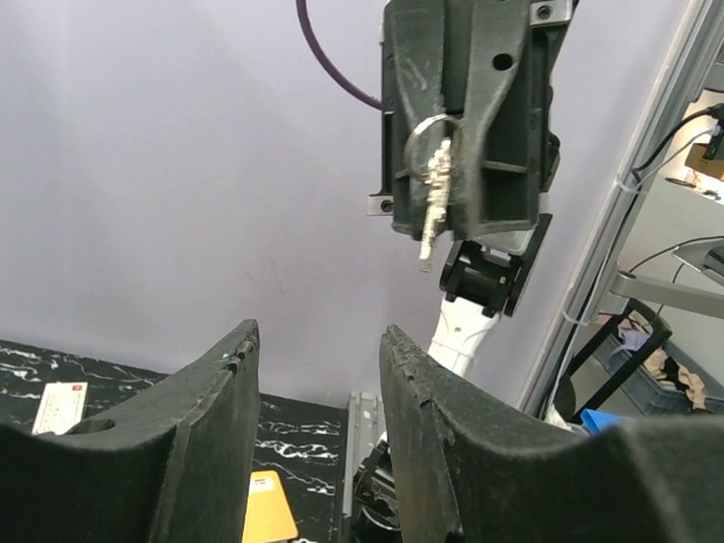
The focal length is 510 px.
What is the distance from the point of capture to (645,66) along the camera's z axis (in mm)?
678

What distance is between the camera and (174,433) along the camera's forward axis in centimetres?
6.9

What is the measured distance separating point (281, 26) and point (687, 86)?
0.519 metres

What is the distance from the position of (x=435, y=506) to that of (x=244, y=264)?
738 millimetres

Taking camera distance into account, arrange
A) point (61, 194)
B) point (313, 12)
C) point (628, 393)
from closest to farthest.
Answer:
point (313, 12), point (61, 194), point (628, 393)

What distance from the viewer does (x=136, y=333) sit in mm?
839

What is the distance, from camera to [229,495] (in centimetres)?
9.5

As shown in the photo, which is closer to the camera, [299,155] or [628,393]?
[299,155]

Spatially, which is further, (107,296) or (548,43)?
(107,296)

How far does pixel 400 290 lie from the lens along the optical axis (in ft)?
2.628

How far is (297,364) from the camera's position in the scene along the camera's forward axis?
859 millimetres

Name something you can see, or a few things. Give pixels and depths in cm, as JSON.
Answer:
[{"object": "key", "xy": [432, 175], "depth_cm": 14.9}]

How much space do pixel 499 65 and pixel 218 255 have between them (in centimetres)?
64.6

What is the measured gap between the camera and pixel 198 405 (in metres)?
0.083

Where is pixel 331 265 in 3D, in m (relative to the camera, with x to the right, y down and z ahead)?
(-0.048, -0.009, 0.783)

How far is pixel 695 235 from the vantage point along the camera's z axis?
10.016 ft

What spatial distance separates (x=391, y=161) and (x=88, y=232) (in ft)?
2.250

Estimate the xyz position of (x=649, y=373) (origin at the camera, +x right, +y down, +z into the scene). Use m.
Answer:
(1.413, 0.504, 2.582)
